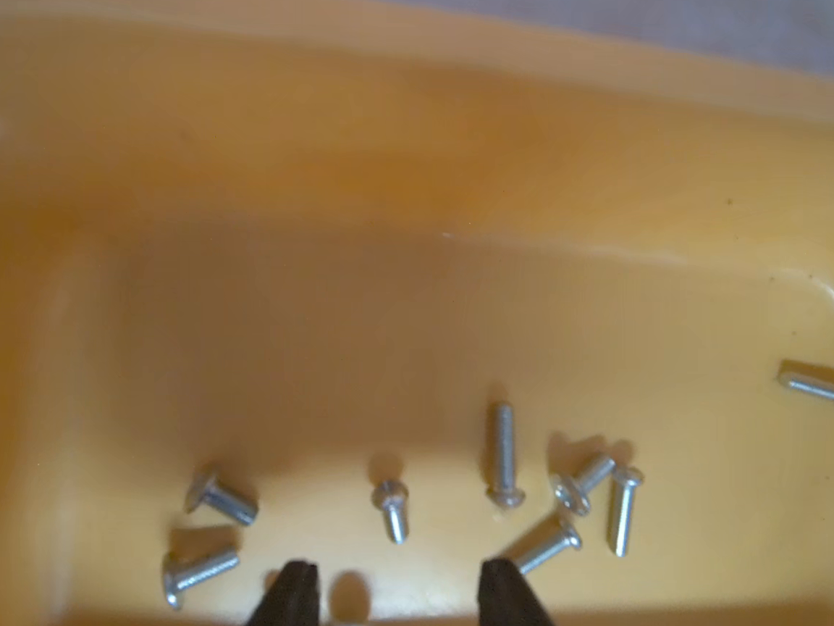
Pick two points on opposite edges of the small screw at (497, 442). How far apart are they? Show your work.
True span: about 2.5 cm
Opposite edges: (492, 406), (508, 508)
Apparent span = sqrt((508 - 492)^2 + (508 - 406)^2) = 103 px
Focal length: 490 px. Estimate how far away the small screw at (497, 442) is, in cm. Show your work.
Depth = focal length * true span / apparent span = 490 * 2.5 / 103 = 11.9 cm
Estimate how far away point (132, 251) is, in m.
0.11
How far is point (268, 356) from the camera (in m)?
0.11
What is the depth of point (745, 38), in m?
0.13
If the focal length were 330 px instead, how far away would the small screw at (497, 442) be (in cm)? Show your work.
Depth = focal length * true span / apparent span = 330 * 2.5 / 103 = 8.0 cm
